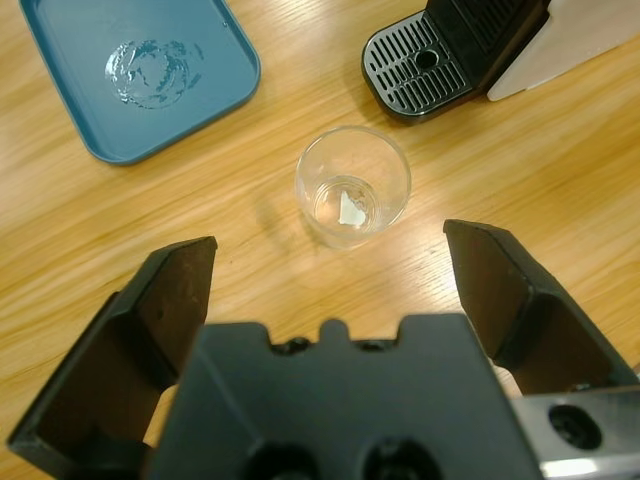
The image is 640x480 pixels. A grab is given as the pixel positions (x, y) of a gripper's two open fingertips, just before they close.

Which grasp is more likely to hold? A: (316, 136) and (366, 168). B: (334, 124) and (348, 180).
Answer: B

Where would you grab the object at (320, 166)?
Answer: [[295, 170], [408, 208]]

